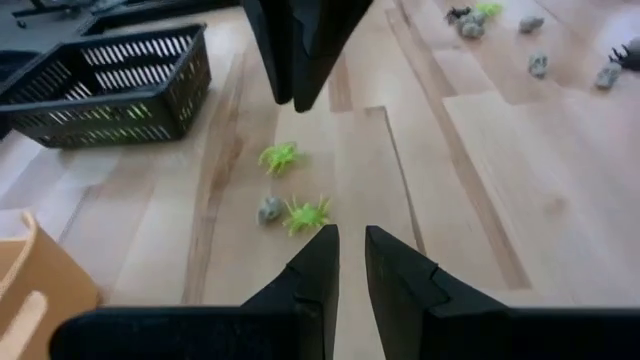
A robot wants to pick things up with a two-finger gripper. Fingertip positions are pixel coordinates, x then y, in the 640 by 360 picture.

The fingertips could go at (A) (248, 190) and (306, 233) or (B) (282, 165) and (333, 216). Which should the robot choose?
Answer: A

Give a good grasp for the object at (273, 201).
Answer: [[256, 200], [289, 225]]

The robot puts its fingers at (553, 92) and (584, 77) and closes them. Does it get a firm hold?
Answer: No

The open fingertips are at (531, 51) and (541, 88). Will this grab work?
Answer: Yes

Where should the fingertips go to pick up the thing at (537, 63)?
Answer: [[520, 75], [552, 61]]

